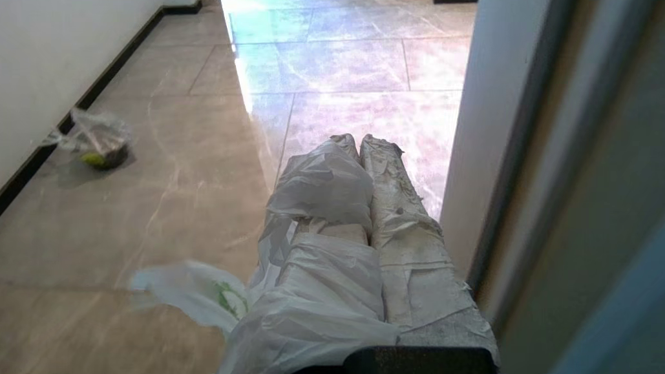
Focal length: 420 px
Input: Who's closer to the camera, the point at (523,38) or the point at (174,27)? Answer in JSON.
Output: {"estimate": "point at (523,38)"}
Input: Would you say the point at (517,225) sits under 60 centimetres away from the camera? Answer in JSON.
Output: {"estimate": true}
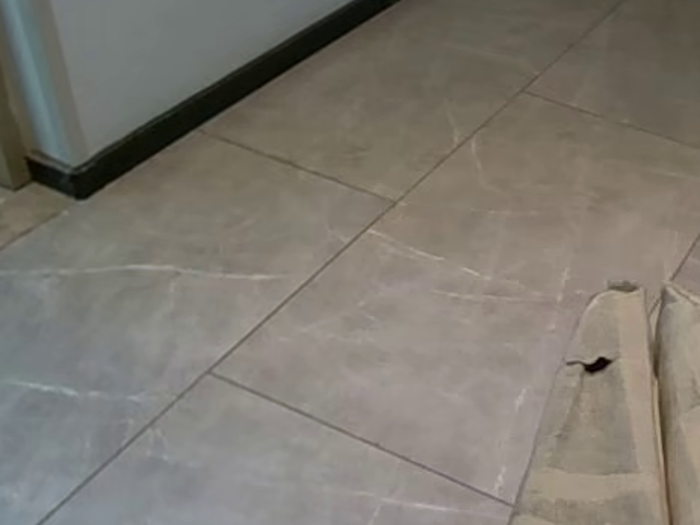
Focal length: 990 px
Input: Who's closer to the camera, the point at (476,462) or the point at (613,179)? Answer in JSON.
Output: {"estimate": "point at (476,462)"}
Input: Would you say the point at (585,12) sits under 90 centimetres away from the camera? Answer in JSON.
Output: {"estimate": false}
